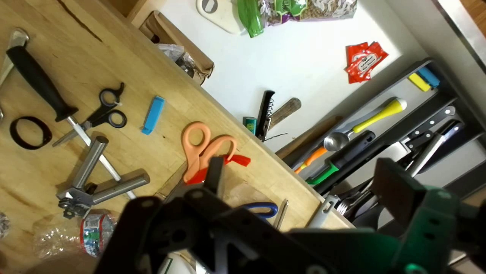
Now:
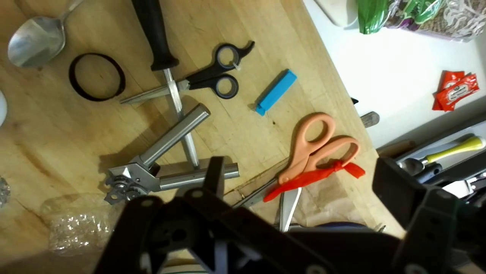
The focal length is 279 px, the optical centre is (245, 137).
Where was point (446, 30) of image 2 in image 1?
[324, 14]
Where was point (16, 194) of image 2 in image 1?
[14, 221]
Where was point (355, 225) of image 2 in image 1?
[265, 204]
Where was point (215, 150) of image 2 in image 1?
[130, 165]
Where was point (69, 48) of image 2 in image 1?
[6, 117]
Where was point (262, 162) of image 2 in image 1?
[168, 168]
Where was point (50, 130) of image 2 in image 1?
[17, 174]
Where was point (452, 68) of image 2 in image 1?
[353, 42]
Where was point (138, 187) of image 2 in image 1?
[81, 203]
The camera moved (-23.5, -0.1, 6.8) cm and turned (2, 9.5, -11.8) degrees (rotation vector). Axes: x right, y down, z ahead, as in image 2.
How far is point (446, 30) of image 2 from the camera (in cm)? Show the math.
Same point in image 1: (324, 14)
Lens distortion: small
Without the rotation = (324, 14) rotated by (-2, -9.5, 11.8) degrees = (296, 43)
Shift in x = 296 - 446 = -150 px
Pixels from centre = 296 - 245 = 51 px
Depth = (focal length · move right - pixels from centre · move ahead) / shift = (279 · (-23.5) - 51 · 6.8) / (-150) = (-6556.5 - 346.8) / (-150) = -6903.3 / (-150) = 46.0 cm
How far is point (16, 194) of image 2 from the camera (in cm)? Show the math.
Same point in image 1: (14, 221)
Lens distortion: small
Without the rotation = (14, 221) rotated by (-2, -9.5, 11.8) degrees = (-97, 184)
Shift in x = -97 - 16 = -113 px
Pixels from centre = -97 - 245 = -342 px
Depth = (focal length · move right - pixels from centre · move ahead) / shift = (279 · (-23.5) - (-342) · 6.8) / (-113) = (-6556.5 - (-2325.6)) / (-113) = -4230.9 / (-113) = 37.4 cm
